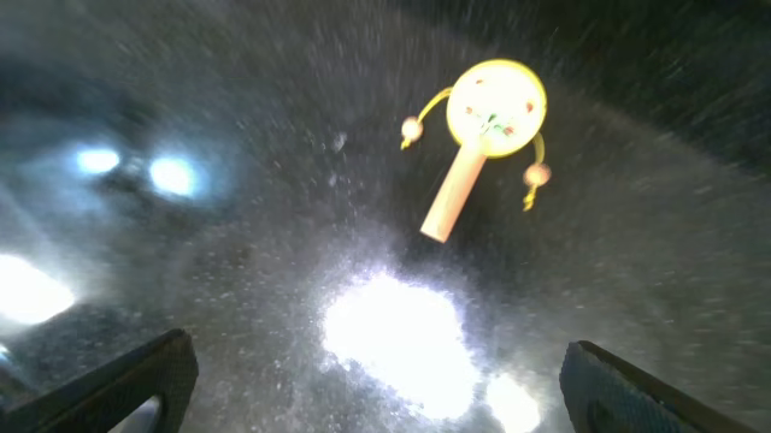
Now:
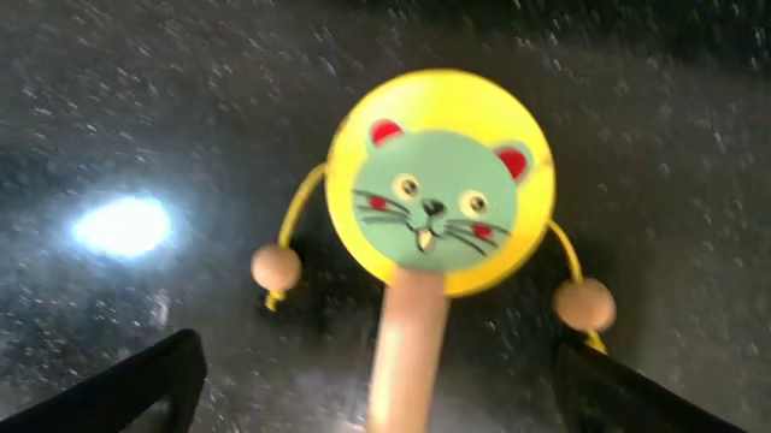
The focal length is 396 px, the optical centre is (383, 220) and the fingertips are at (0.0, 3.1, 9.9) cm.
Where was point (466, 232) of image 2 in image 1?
[503, 129]
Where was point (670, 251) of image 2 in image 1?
[583, 167]
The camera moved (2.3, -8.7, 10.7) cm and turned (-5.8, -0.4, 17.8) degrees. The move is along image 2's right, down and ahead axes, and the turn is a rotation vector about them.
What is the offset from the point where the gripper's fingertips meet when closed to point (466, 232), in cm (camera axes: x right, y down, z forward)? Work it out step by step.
In image 1: (503, 129)
Lens distortion: small
Without the rotation = (503, 129) rotated by (5.8, 0.4, -17.8) degrees = (469, 52)
Shift in y = 52 - 232 = -180 px
Pixels from centre = 52 - 220 = -168 px
Depth = (focal length * move down - pixels from centre * move ahead) / shift = (396 * (-8.7) - (-168) * 10.7) / (-180) = (-3445.2 - (-1797.6)) / (-180) = -1647.6 / (-180) = 9.2 cm
Right of the camera = (x - centre x) * depth / focal length = (466 - 383) * 9.2 / 396 = 1.9 cm
Down from the camera = (y - centre y) * depth / focal length = (232 - 220) * 9.2 / 396 = 0.3 cm
Offset = (right, down, depth) - fingertips = (1.9, 0.3, 9.2) - (0.0, 3.1, 9.9) = (1.9, -2.8, -0.7) cm
If I closed now, would that point be between the fingertips? no
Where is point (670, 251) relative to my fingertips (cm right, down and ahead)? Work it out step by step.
In image 1: (583, 167)
Lens distortion: small
Without the rotation = (583, 167) rotated by (5.8, 0.4, -17.8) degrees = (559, 64)
Shift in y = 64 - 251 = -187 px
Pixels from centre = 64 - 220 = -156 px
Depth = (focal length * move down - pixels from centre * move ahead) / shift = (396 * (-8.7) - (-156) * 10.7) / (-187) = (-3445.2 - (-1669.2)) / (-187) = -1776 / (-187) = 9.5 cm
Right of the camera = (x - centre x) * depth / focal length = (670 - 383) * 9.5 / 396 = 6.9 cm
Down from the camera = (y - centre y) * depth / focal length = (251 - 220) * 9.5 / 396 = 0.7 cm
Offset = (right, down, depth) - fingertips = (6.9, 0.7, 9.5) - (0.0, 3.1, 9.9) = (6.9, -2.4, -0.4) cm
If I closed now, would that point be between the fingertips? no
